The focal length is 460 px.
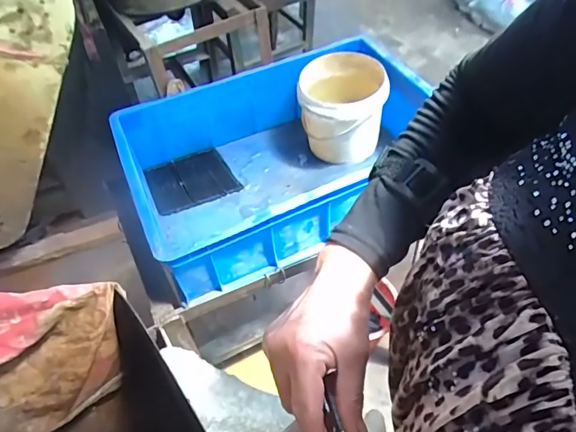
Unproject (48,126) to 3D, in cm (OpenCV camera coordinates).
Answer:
(-62.0, -23.2, 117.6)

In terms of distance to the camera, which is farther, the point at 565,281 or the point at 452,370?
the point at 452,370

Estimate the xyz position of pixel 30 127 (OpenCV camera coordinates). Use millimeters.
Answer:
(-652, -223, 1153)

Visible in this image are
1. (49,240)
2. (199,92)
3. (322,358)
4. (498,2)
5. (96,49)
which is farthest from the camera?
(498,2)

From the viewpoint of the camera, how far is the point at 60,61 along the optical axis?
3.643 feet

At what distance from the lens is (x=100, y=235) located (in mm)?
1552

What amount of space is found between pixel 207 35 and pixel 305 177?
674 millimetres

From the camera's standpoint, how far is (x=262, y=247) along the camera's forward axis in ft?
2.304

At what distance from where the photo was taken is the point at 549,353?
193 millimetres

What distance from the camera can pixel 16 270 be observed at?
149.1cm

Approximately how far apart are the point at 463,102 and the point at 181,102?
1.841ft

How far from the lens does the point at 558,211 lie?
0.730ft

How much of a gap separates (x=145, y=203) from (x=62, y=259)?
1.041 metres

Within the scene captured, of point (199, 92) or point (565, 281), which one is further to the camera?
point (199, 92)

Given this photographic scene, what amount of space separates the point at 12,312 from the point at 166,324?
0.256 metres

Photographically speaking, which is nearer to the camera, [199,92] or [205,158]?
[199,92]

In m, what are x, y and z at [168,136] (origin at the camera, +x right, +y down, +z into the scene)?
(-0.224, -0.149, 0.854)

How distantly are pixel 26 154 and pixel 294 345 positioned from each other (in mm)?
1164

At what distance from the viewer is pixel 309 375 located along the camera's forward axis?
1.024 ft

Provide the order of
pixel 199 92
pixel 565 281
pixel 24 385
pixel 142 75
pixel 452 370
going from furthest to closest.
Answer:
pixel 142 75, pixel 199 92, pixel 24 385, pixel 452 370, pixel 565 281

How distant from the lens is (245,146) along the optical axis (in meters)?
0.935

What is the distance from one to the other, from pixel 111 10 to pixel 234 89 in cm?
84.2

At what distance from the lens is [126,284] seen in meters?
1.560
